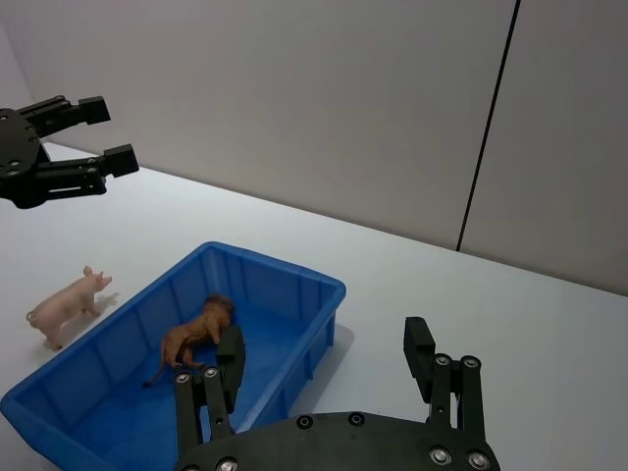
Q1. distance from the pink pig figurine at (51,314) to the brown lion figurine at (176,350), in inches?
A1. roughly 5.5 in

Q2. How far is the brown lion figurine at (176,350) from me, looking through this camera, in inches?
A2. roughly 14.4 in

